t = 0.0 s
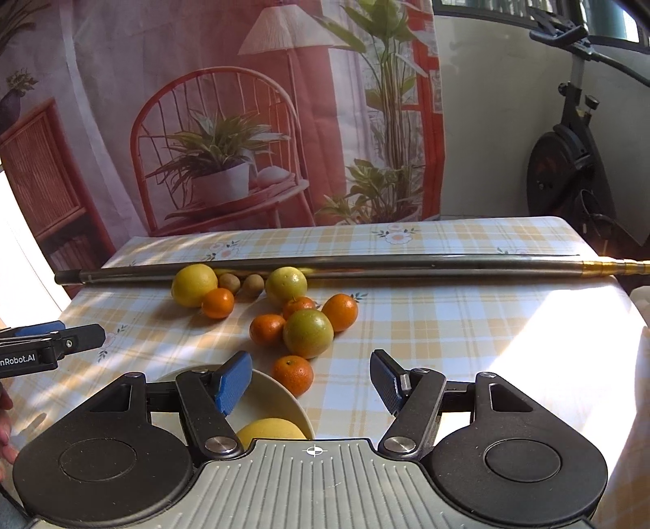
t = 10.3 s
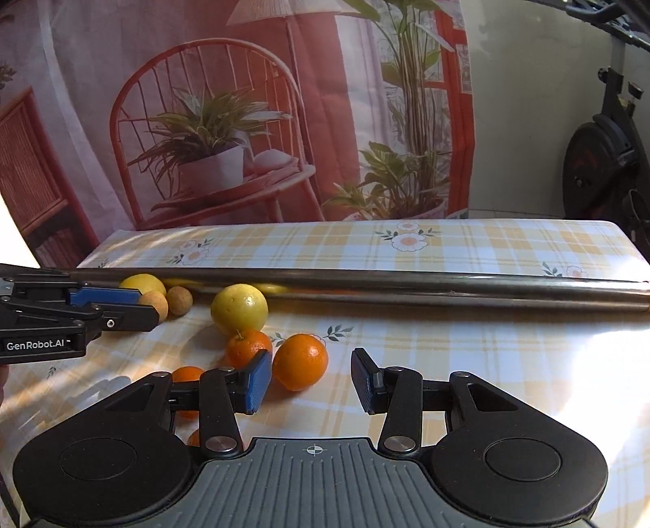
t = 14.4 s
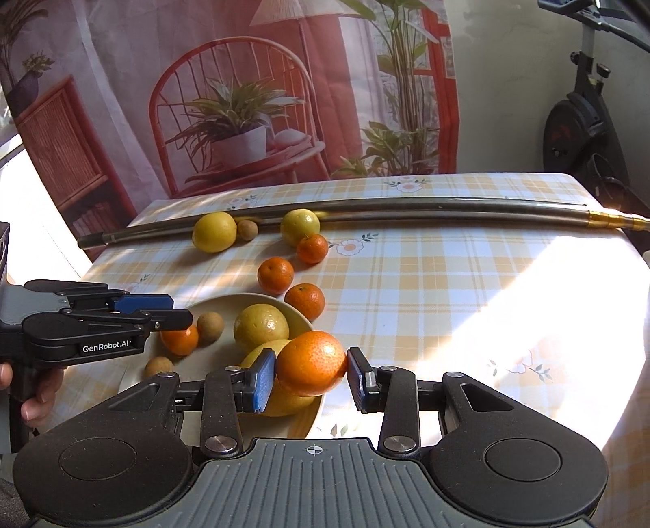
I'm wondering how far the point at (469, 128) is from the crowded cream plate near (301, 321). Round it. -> 130 cm
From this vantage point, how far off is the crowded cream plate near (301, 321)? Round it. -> 25 cm
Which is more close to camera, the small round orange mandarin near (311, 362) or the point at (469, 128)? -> the small round orange mandarin near (311, 362)
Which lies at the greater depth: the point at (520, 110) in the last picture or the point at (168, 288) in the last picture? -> the point at (520, 110) in the last picture
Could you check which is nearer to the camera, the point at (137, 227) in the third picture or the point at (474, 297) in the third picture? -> the point at (474, 297) in the third picture
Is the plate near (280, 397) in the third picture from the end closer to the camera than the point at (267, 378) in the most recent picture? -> no
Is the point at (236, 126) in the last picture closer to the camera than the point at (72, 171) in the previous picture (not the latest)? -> no
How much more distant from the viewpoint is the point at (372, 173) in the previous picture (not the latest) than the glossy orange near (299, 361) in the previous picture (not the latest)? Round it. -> 52 cm
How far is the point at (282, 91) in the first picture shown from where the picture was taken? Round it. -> 61 cm
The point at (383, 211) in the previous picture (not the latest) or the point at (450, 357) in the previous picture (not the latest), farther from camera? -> the point at (383, 211) in the previous picture (not the latest)
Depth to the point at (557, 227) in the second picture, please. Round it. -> 28 cm
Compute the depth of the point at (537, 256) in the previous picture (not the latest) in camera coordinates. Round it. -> 25 cm
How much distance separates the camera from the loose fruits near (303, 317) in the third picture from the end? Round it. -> 27 cm
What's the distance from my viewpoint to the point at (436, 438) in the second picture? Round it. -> 15 cm
